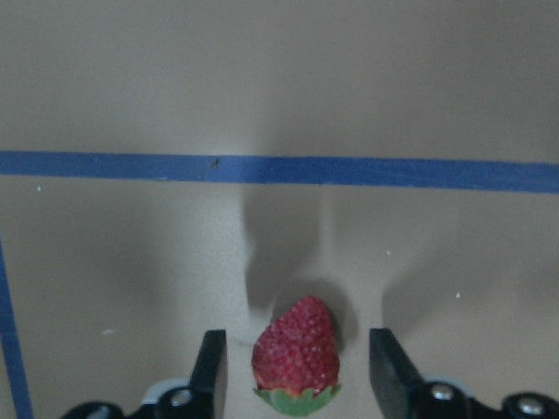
Where is the strawberry @ (x=295, y=361) left-right relative to the gripper fingers, and how far? (Unit: millimetres)

left: 2 millimeters

What distance is the strawberry @ (x=295, y=361) from the camera at? (Unit: millimetres)

137 millimeters

